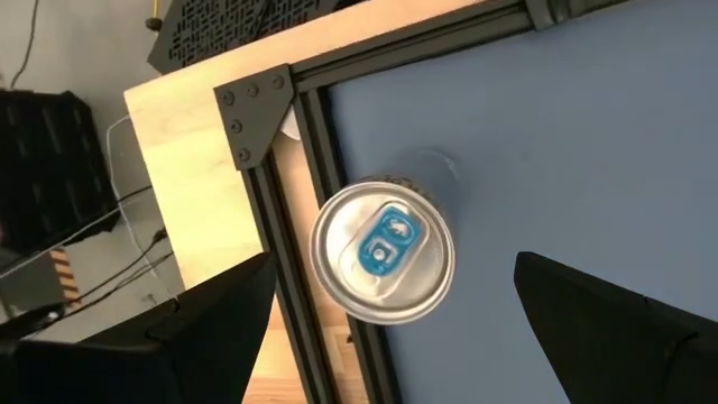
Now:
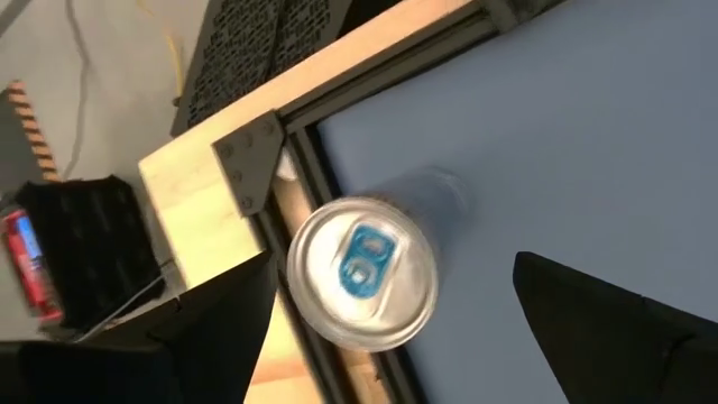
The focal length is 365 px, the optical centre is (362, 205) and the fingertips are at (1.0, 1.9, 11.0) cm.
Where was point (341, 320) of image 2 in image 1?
[355, 293]
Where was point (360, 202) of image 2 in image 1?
[390, 187]
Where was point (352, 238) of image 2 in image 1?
[378, 219]
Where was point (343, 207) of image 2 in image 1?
[372, 189]
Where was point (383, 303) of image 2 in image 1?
[399, 282]
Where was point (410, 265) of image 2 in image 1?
[430, 250]
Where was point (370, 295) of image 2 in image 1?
[388, 273]
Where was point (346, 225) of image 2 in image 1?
[372, 206]
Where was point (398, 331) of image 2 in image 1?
[409, 310]
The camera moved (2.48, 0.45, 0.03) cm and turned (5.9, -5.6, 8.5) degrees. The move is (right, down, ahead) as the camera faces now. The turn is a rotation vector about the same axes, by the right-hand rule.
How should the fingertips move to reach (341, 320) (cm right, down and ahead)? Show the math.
In image 1: (355, 293)
Lens distortion: small
With the camera's turn undone = (355, 293) rotated by (-5.9, 5.6, -8.5) degrees = (407, 332)
Shift in x = 407 - 341 = 66 px
Pixels from centre = 407 - 362 = 45 px
Depth = (focal length * move right - pixels from centre * move ahead) / shift = (365 * 2.48 - 45 * 0.03) / 66 = (905.2 - 1.35) / 66 = 903.85 / 66 = 13.7 cm
Right of the camera = (x - centre x) * depth / focal length = (341 - 362) * 13.7 / 365 = -0.8 cm
Down from the camera = (y - centre y) * depth / focal length = (320 - 205) * 13.7 / 365 = 4.3 cm
From the fingertips = (right, down, depth) - fingertips = (-0.8, 4.3, 13.7) - (1.0, 1.9, 11.0) = (-1.8, 2.4, 2.7) cm
Between the fingers? no
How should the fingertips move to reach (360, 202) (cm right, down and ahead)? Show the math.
In image 1: (390, 187)
Lens distortion: small
With the camera's turn undone = (390, 187) rotated by (-5.9, 5.6, -8.5) degrees = (426, 218)
Shift in x = 426 - 360 = 66 px
Pixels from centre = 426 - 362 = 64 px
Depth = (focal length * move right - pixels from centre * move ahead) / shift = (365 * 2.48 - 64 * 0.03) / 66 = (905.2 - 1.92) / 66 = 903.28 / 66 = 13.7 cm
Right of the camera = (x - centre x) * depth / focal length = (360 - 362) * 13.7 / 365 = -0.1 cm
Down from the camera = (y - centre y) * depth / focal length = (202 - 205) * 13.7 / 365 = -0.1 cm
From the fingertips = (right, down, depth) - fingertips = (-0.1, -0.1, 13.7) - (1.0, 1.9, 11.0) = (-1.1, -2.0, 2.7) cm
Between the fingers? no
